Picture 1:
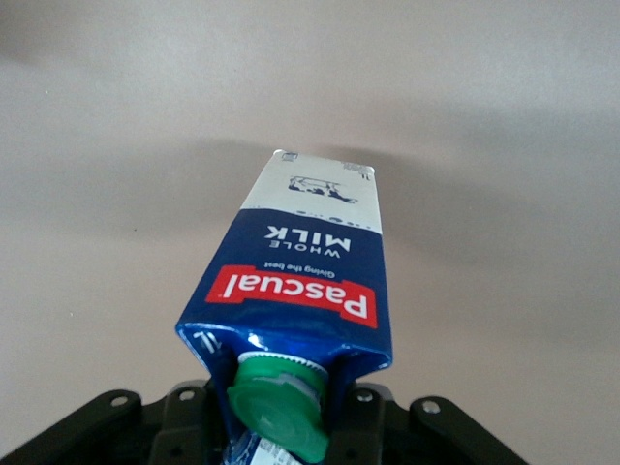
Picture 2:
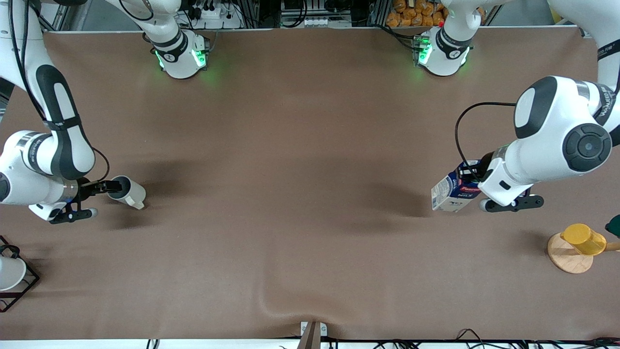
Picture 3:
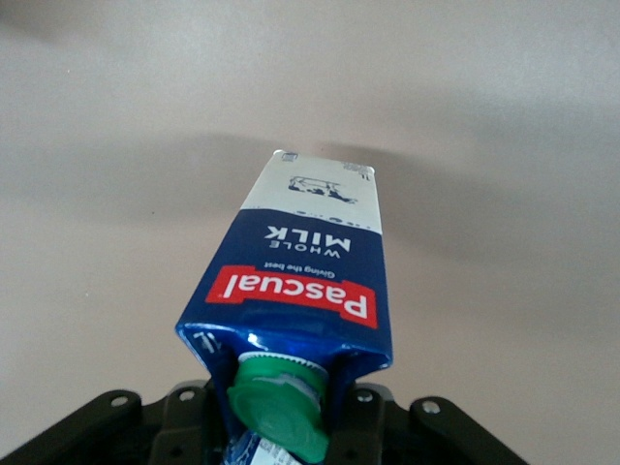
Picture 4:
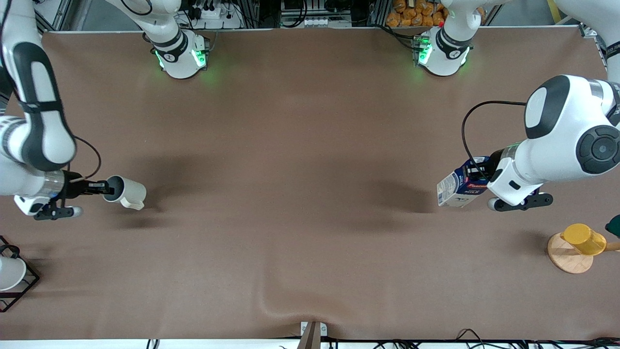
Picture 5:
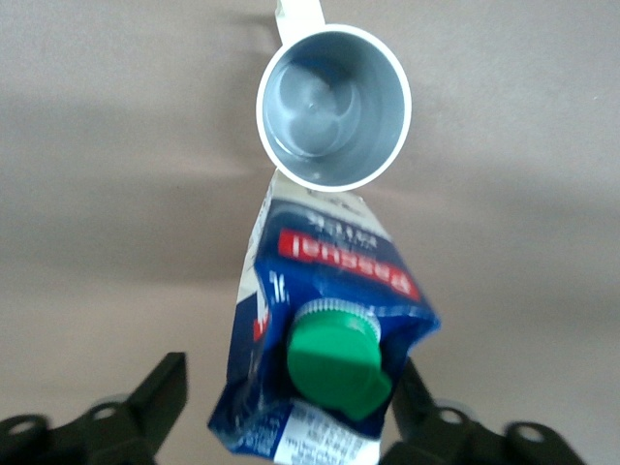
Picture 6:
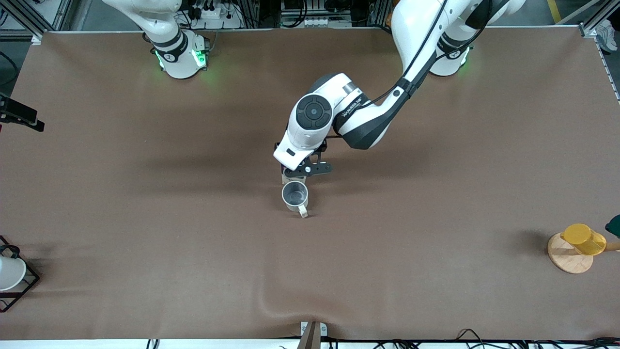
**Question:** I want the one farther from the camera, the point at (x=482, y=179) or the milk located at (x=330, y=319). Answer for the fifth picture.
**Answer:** point at (x=482, y=179)

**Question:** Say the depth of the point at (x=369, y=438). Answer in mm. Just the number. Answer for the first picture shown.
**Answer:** 91

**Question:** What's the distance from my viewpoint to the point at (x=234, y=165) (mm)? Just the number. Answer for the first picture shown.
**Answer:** 398

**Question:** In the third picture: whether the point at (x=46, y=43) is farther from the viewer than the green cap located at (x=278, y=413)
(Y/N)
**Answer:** Y

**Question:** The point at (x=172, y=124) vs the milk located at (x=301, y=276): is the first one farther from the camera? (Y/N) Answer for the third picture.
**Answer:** Y

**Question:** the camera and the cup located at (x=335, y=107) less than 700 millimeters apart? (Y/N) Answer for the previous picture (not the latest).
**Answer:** Y

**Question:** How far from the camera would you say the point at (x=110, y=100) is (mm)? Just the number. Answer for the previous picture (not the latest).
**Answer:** 265

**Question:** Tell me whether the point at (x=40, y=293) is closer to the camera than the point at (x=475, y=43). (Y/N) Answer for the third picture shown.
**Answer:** N

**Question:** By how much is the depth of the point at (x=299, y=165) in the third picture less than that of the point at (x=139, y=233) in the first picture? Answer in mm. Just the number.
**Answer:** 209

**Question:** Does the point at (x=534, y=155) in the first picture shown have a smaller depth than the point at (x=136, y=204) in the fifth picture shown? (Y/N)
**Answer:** N

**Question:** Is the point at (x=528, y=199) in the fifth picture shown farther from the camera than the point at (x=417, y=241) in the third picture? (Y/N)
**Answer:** N

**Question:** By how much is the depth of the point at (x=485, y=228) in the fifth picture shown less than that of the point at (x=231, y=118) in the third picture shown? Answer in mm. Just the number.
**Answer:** 52

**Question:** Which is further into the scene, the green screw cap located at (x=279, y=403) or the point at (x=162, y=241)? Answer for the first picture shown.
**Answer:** point at (x=162, y=241)

